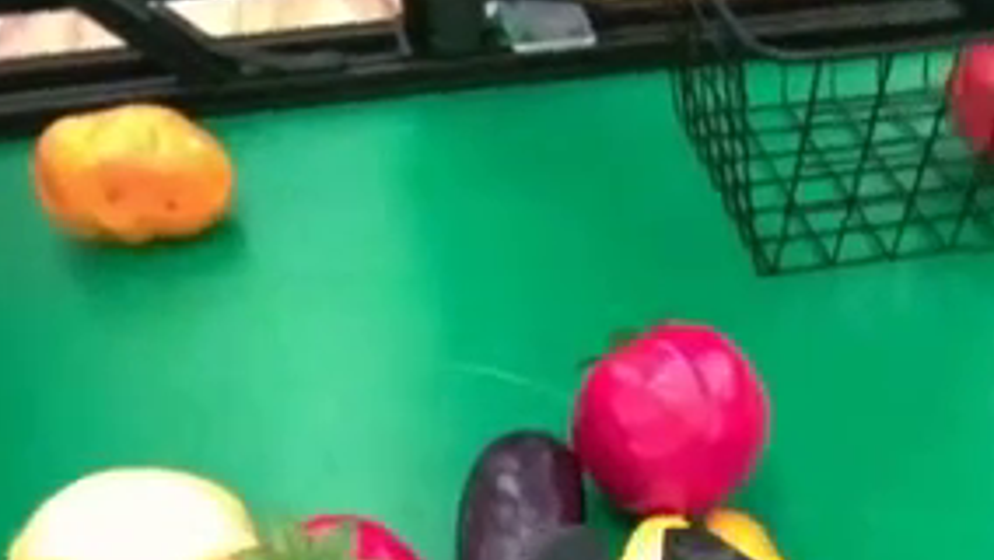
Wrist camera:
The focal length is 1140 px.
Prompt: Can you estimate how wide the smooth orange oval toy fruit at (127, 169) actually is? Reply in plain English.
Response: My estimate is 6.5 cm.

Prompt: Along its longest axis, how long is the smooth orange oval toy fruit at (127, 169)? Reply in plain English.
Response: It's about 9.2 cm long.

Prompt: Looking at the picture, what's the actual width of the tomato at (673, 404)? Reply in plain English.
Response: 6.6 cm, roughly.

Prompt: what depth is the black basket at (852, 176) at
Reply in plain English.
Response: 59.2 cm.

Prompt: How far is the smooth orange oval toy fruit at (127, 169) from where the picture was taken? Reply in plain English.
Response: Close to 53.1 cm.

